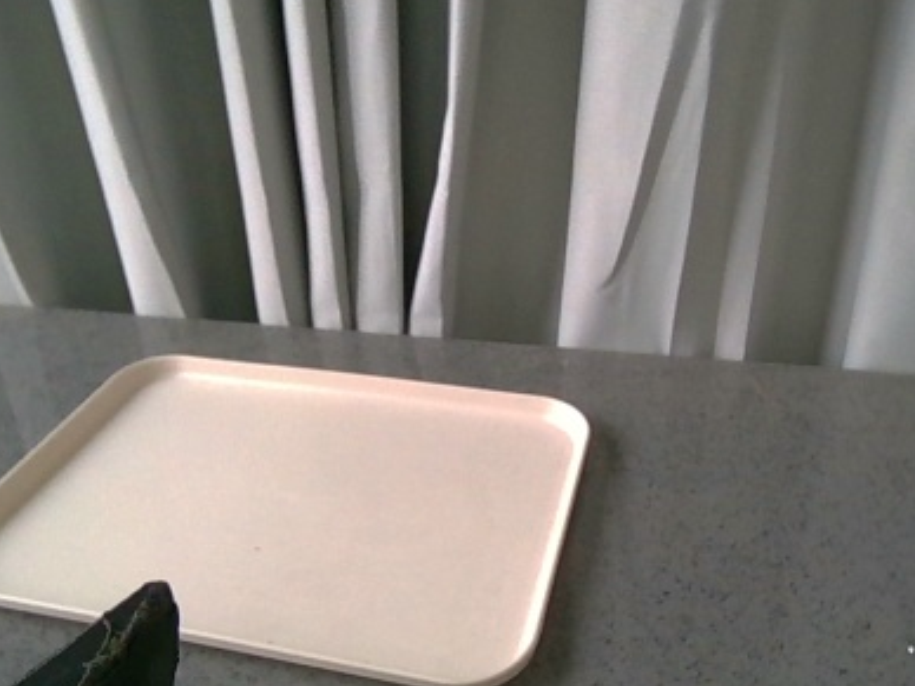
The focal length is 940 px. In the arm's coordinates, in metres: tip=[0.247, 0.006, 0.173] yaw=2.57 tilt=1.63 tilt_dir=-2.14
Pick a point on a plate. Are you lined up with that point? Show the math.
Plate: at (281, 515)
Spot straight below the gripper: below the picture
Gap right in the picture ~ -0.127 m
Gap up in the picture ~ 0.338 m
Picture right, in the arm's axes = (cos(yaw), sin(yaw)) = (cos(2.57), sin(2.57)) = (-0.841, 0.541)
Picture up, in the arm's axes = (-sin(yaw), cos(yaw)) = (-0.541, -0.841)
Move = gap right * picture right + gap up * picture up = -0.127 * (-0.841, 0.541) + 0.338 * (-0.541, -0.841) = (-0.076, -0.353) m
Target = tip + move = (0.247, 0.006) + (-0.076, -0.353) = (0.171, -0.347) m
Length of the move = sqrt((-0.076)**2 + (-0.353)**2) = 0.361 m
Lined up (within 0.02 m)? 0.361 >= 0.02, so no
